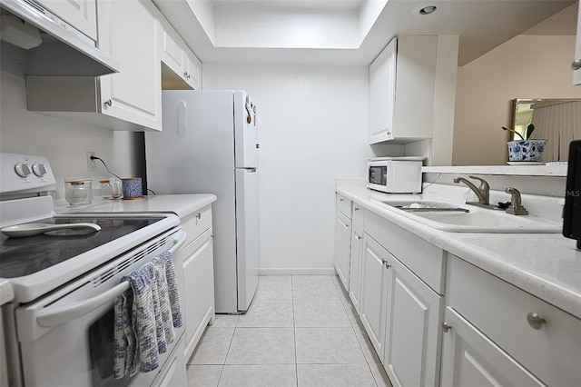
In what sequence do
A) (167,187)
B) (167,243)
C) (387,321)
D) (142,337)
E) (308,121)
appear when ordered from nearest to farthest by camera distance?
(142,337)
(167,243)
(387,321)
(167,187)
(308,121)

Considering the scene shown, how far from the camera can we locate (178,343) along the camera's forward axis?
3.53 ft

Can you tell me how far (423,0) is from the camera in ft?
5.18

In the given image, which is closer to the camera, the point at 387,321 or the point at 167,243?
the point at 167,243

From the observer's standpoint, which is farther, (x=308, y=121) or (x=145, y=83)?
(x=308, y=121)

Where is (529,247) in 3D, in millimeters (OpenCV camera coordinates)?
(638, 144, 698)

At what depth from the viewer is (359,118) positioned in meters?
2.66

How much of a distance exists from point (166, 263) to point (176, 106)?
1.30 m

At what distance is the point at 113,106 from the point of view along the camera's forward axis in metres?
1.22

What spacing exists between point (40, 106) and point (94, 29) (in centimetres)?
41

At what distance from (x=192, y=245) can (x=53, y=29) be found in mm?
1043

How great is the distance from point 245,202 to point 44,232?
47.5 inches

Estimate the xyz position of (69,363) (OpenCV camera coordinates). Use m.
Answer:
(-0.47, 0.36, 0.55)

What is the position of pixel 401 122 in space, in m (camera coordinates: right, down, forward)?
(0.89, -0.57, 2.10)

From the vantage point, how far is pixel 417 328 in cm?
98

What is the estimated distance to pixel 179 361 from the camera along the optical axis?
1.08m

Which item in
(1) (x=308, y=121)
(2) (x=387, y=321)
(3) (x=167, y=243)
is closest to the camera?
(3) (x=167, y=243)

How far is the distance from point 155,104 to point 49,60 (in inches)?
23.3

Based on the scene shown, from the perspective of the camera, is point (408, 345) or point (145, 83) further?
point (145, 83)

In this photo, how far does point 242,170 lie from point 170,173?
0.52 metres

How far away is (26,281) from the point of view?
46 cm

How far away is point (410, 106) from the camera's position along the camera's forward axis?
209 centimetres

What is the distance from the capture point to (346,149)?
269 cm
